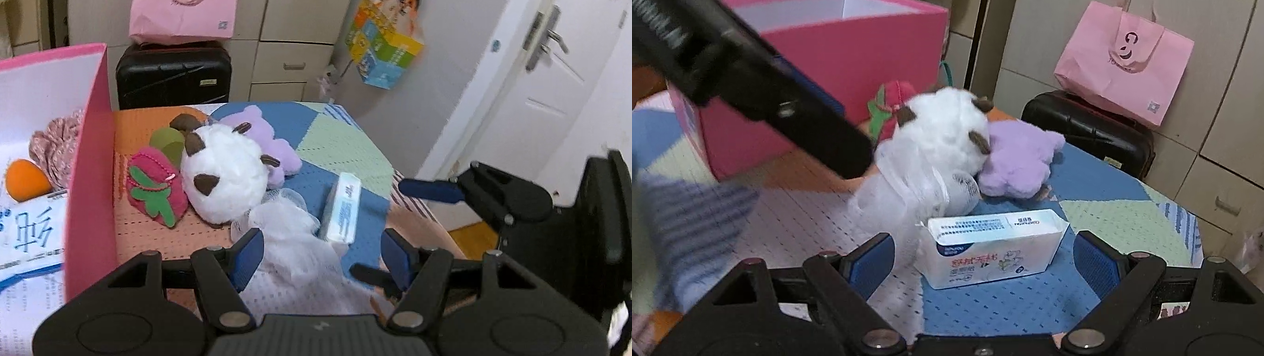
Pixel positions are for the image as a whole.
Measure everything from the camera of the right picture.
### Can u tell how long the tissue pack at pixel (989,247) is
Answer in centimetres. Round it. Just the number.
9

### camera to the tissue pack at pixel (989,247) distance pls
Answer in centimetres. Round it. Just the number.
19

